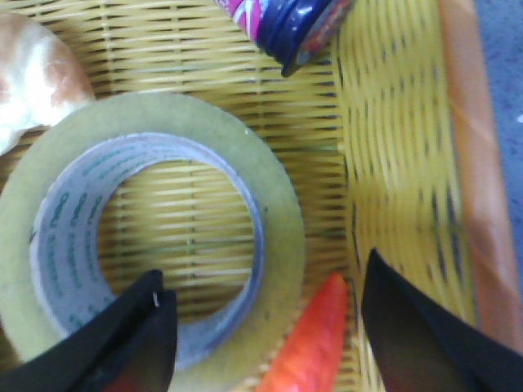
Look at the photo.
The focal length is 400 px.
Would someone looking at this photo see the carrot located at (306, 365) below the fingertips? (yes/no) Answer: Yes.
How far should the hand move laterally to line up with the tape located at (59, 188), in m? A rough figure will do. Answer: Roughly 0.07 m left for the tape located at (59, 188).
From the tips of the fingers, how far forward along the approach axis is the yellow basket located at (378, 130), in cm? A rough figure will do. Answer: Looks like 7 cm.
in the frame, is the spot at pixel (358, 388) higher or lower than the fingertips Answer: The spot at pixel (358, 388) is lower in the frame.
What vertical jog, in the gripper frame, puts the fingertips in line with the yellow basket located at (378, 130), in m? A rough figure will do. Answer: In the tool frame, the vertical correction needed to align with the yellow basket located at (378, 130) is 0.03 m up.
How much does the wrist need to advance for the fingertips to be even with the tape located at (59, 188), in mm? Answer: About 37 mm.
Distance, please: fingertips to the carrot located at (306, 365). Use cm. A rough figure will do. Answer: 6 cm away.
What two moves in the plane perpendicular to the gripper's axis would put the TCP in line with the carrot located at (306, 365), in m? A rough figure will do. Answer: Aligning the claw with the carrot located at (306, 365) in the tool frame takes 0.02 m right and 0.05 m down.
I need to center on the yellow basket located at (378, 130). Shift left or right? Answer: Right, no doubt.
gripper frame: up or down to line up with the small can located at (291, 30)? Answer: To aim directly at the small can located at (291, 30), the end effector must shift, in its own frame, up.
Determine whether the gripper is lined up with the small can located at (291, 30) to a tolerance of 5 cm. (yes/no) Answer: No.
